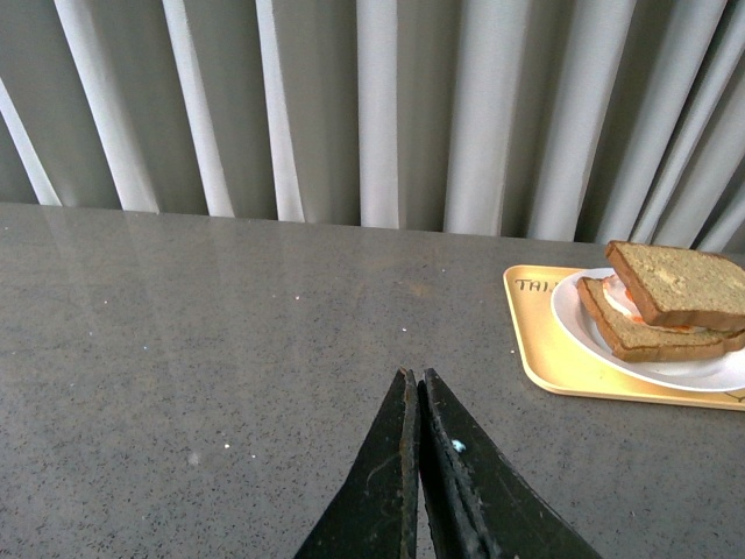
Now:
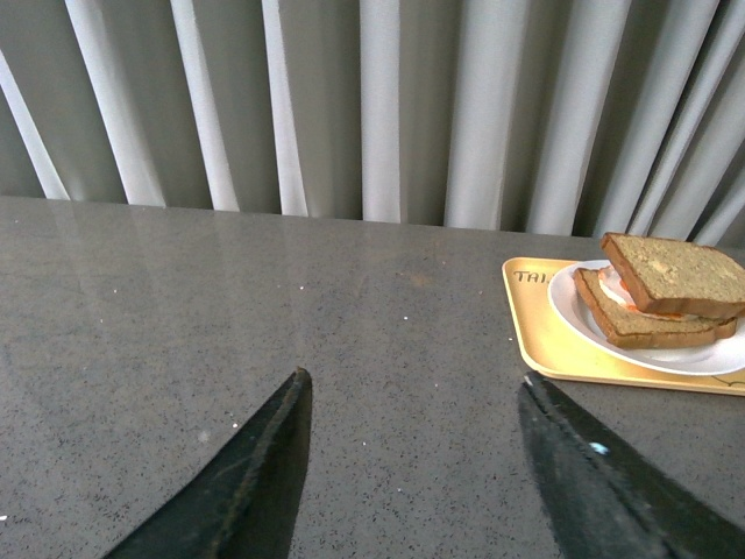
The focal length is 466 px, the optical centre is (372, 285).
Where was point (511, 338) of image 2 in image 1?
[513, 350]
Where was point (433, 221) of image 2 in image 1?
[433, 227]
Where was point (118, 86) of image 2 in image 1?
[109, 90]
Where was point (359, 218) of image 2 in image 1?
[356, 224]
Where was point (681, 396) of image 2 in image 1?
[690, 412]
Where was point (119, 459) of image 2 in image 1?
[105, 483]
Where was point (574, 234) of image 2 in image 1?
[577, 240]
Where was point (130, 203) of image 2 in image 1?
[124, 208]
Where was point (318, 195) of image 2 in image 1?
[314, 200]
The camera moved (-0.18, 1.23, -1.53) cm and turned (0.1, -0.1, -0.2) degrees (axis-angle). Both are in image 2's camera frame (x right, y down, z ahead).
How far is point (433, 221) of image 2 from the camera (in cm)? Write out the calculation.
Match in image 1: (433, 227)
Lens distortion: small
Without the rotation = (433, 227) rotated by (-0.1, 0.1, 0.2) degrees = (434, 228)
Shift in y = 228 - 221 = 7 px, too small to triangulate
Depth: about 77.1 cm
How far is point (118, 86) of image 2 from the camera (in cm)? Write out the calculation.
Match in image 1: (109, 90)
Lens distortion: small
Without the rotation = (109, 90) rotated by (-0.1, 0.1, 0.2) degrees = (111, 90)
Shift in x = 111 - 118 = -7 px, too small to triangulate
Depth: about 65.1 cm
